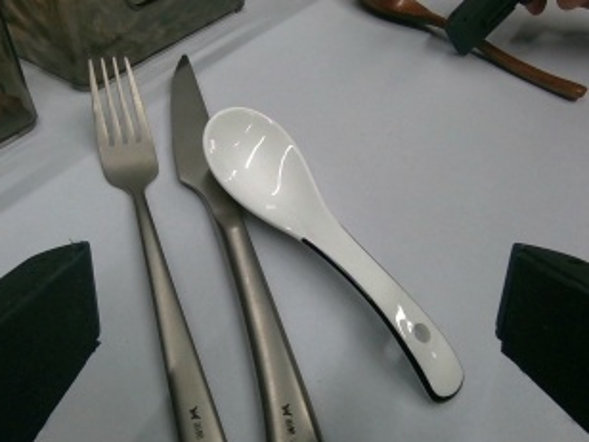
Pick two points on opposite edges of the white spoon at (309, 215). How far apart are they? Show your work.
Actual span ≈ 13.1 cm
Edges: (212, 117), (461, 369)
Span in pixels = √((461 − 212)² + (369 − 117)²) = 354 px
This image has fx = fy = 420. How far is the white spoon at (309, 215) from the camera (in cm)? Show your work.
Distance from the camera = focal length × actual span / span in pixels = 420 × 13.1 / 354 = 15.5 cm
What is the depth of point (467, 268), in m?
0.168
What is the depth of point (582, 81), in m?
0.282
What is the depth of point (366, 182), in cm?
19.4
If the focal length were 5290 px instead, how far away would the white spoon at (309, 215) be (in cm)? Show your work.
Distance from the camera = focal length × actual span / span in pixels = 5290 × 13.1 / 354 = 195.8 cm
